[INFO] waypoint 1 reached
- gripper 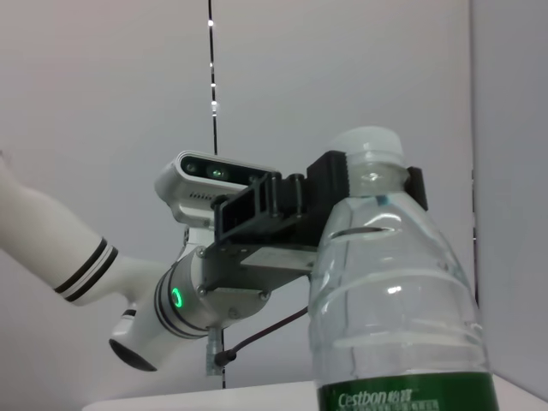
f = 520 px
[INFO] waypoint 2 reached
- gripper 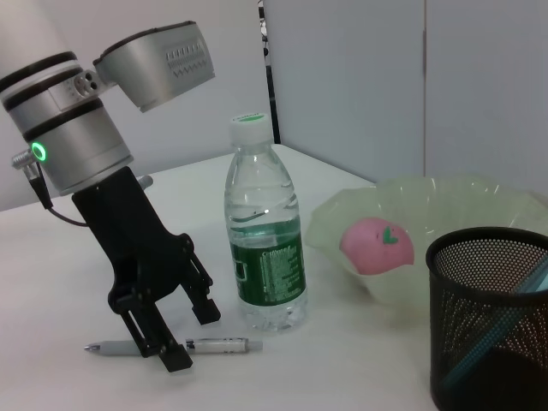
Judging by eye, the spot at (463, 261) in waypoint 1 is 84.3 cm from the camera.
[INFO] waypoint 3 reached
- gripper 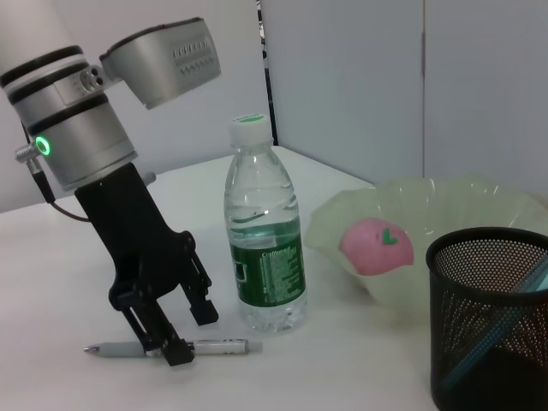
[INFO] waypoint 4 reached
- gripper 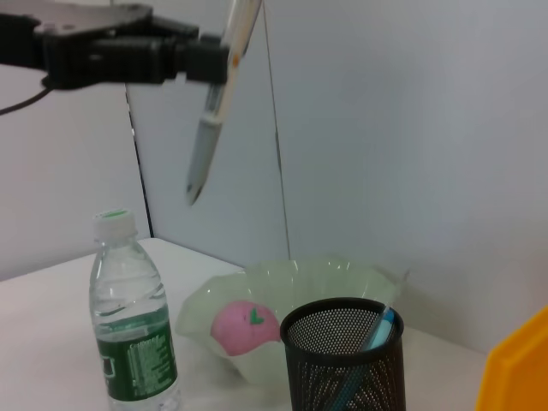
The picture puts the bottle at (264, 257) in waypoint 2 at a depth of 40.4 cm.
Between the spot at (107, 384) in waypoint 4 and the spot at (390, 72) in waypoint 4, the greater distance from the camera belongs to the spot at (390, 72) in waypoint 4.
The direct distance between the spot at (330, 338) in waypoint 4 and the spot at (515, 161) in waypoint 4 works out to 20.9 cm.
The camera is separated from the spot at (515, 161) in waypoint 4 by 42.8 cm.
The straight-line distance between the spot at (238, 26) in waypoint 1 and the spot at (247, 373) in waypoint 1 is 53.0 cm.
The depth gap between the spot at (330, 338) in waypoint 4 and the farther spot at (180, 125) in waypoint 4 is 42.7 cm.
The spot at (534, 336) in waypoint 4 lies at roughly 29.0 cm from the camera.
